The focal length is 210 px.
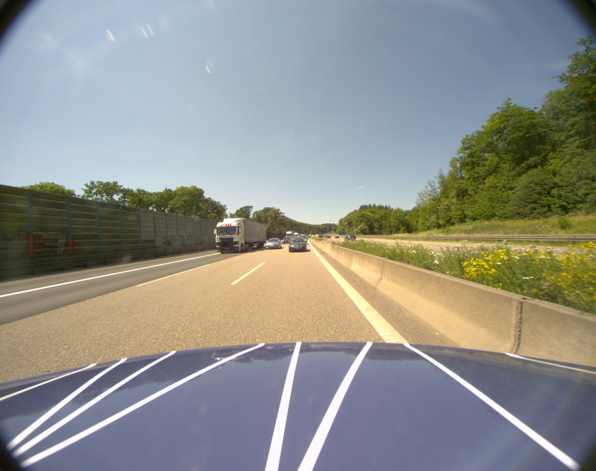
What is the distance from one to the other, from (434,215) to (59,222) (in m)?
52.1

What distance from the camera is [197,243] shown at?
31.0 meters

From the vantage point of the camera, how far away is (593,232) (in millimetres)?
17429

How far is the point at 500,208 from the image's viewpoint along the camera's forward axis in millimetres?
29573

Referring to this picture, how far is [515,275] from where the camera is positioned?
9.49 feet

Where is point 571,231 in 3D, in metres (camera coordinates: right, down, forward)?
(25.01, -0.59, 19.24)

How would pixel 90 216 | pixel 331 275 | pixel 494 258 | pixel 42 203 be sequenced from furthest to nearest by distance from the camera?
pixel 90 216
pixel 42 203
pixel 331 275
pixel 494 258

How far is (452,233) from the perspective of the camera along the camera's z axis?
1323 inches

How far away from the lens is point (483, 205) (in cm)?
3202

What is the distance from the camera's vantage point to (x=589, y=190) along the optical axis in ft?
68.4

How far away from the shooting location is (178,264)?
1453 centimetres

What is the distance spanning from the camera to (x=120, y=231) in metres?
18.1

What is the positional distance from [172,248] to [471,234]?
3676 centimetres

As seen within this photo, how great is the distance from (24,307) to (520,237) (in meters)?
32.5

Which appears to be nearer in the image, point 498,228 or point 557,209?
point 557,209

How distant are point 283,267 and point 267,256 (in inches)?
278

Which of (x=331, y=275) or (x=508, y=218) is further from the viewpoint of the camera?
(x=508, y=218)

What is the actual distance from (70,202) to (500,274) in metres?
21.9

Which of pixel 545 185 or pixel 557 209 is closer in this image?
pixel 557 209

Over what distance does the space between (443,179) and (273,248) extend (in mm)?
45852

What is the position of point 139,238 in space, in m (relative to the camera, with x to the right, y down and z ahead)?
(-15.31, 0.09, 20.04)

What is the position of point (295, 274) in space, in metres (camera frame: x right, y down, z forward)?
(-0.15, 1.59, 9.20)

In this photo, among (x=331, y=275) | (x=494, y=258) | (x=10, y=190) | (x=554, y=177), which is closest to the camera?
(x=494, y=258)
